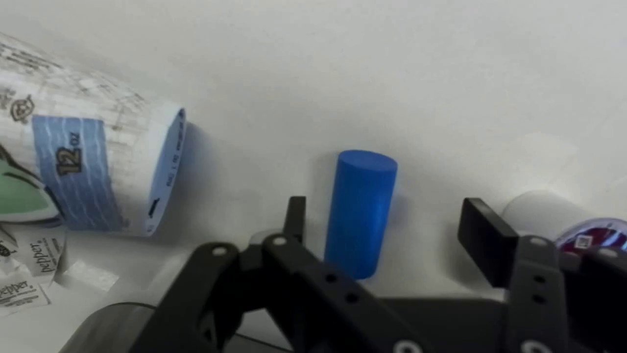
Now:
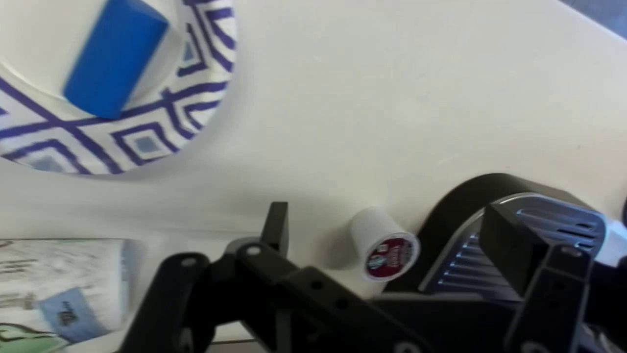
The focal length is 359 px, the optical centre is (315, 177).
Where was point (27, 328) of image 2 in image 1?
[3, 151]
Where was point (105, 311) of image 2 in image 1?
[125, 177]
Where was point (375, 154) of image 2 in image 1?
[584, 94]
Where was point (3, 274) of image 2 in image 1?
[5, 59]
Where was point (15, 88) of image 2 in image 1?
out of view
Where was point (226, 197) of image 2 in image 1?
[342, 99]
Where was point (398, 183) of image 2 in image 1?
[601, 159]
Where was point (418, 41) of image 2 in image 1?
out of view
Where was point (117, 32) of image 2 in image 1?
out of view
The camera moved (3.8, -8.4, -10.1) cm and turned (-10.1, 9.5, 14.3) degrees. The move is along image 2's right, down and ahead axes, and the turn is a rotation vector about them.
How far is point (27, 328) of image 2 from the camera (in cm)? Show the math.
Same point in image 1: (3, 151)
Lens distortion: small
Corrected for the turn = (3, 151) rotated by (10.1, -9.5, -14.3) degrees = (-129, 179)
Disparity in x = -129 - 27 = -156 px
Pixels from centre = -129 - 315 = -444 px
Depth = (focal length × move right - pixels from centre × move ahead) / disparity = (359 × 3.8 - (-444) × (-10.1)) / (-156) = (1364.2 - 4484.4) / (-156) = -3120.2 / (-156) = 20.0 cm
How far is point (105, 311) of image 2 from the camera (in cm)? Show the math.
Same point in image 1: (125, 177)
Lens distortion: small
Corrected for the turn = (125, 177) rotated by (10.1, -9.5, -14.3) degrees = (39, 171)
Disparity in y = 171 - 311 = -140 px
Pixels from centre = 171 - 177 = -6 px
Depth = (focal length × move down - pixels from centre × move ahead) / disparity = (359 × (-8.4) - (-6) × (-10.1)) / (-140) = (-3015.6 - 60.6) / (-140) = -3076.2 / (-140) = 22.0 cm
